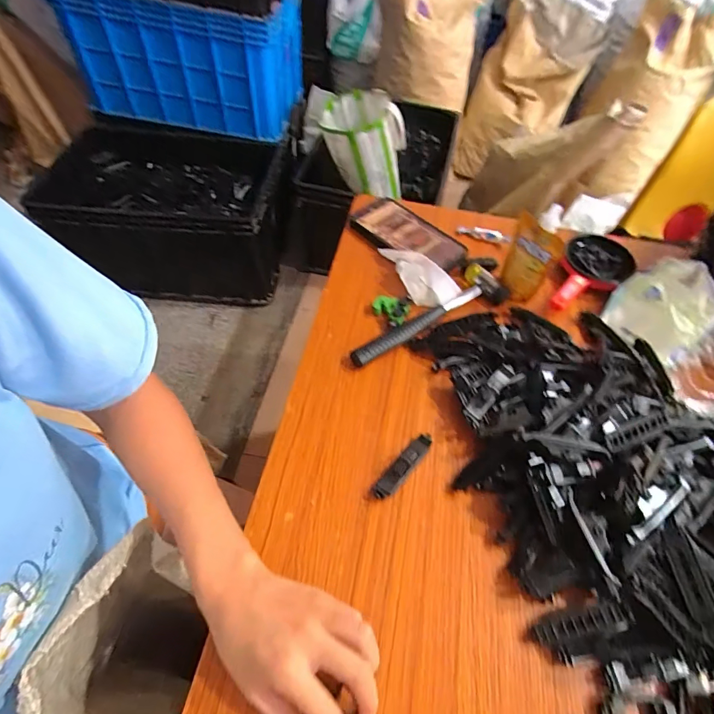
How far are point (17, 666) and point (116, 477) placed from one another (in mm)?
204

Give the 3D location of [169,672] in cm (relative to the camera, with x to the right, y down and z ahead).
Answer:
(-20.8, 35.4, 44.4)

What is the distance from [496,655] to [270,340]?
1084 mm

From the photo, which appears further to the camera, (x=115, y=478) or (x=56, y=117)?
(x=56, y=117)

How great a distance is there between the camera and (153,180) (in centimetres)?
143.3

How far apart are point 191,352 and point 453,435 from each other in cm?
105.5

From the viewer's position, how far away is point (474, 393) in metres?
0.407

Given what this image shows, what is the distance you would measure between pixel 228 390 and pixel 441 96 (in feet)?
4.271

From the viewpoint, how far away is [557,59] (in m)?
1.607

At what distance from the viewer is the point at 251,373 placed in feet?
4.124

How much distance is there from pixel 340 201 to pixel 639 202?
2.490 feet

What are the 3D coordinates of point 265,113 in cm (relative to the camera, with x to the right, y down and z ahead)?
(-29.0, -78.0, 141.7)

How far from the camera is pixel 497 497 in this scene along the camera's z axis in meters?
0.371

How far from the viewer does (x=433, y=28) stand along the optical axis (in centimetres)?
150.4

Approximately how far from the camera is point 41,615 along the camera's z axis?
0.983ft

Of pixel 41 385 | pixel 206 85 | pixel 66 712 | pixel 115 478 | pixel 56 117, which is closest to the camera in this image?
pixel 41 385

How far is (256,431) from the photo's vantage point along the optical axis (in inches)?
43.40

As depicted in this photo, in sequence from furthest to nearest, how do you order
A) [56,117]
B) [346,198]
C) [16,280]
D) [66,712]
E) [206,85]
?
1. [56,117]
2. [206,85]
3. [346,198]
4. [66,712]
5. [16,280]

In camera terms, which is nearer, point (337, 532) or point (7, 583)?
point (7, 583)

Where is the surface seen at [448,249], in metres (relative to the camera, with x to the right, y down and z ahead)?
(0.129, -0.147, 0.578)

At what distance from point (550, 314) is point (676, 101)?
5.030 ft

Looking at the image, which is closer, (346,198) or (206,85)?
(346,198)

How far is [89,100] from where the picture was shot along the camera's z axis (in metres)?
1.490
